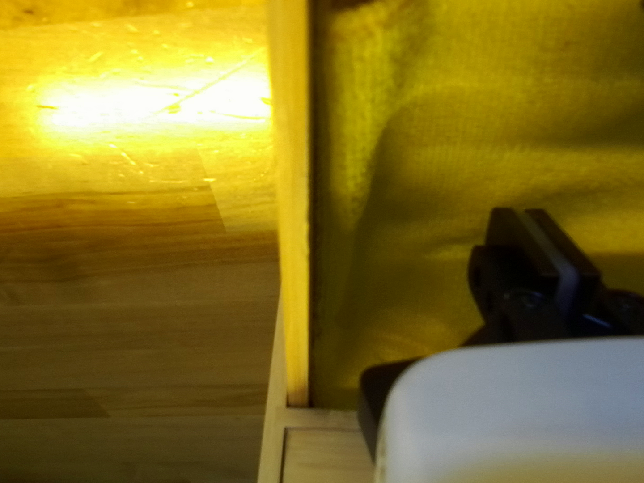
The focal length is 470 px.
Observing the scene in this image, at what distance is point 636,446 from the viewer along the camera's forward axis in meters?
0.06

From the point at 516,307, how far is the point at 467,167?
0.06 meters

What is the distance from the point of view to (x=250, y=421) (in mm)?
348

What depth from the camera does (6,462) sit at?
421mm

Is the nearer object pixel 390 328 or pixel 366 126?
pixel 366 126

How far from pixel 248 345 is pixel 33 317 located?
0.12 metres

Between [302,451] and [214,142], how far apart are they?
0.362 feet

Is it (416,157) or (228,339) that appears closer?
(416,157)

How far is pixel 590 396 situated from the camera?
6.8 centimetres

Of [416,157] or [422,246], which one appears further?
[422,246]

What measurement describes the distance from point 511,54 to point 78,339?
0.26 m

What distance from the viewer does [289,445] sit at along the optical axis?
0.14m

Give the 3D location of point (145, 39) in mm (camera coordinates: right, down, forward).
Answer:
(-55, -63, 148)

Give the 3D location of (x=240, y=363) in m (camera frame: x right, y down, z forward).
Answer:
(-0.050, 0.075, 0.289)

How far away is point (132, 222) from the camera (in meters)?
0.20

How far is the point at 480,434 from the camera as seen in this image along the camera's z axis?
0.07 m

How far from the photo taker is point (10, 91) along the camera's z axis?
161 mm

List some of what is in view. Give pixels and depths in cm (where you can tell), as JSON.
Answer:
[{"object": "yellow towel", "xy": [493, 134], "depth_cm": 14.1}, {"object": "side wall", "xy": [292, 201]}]
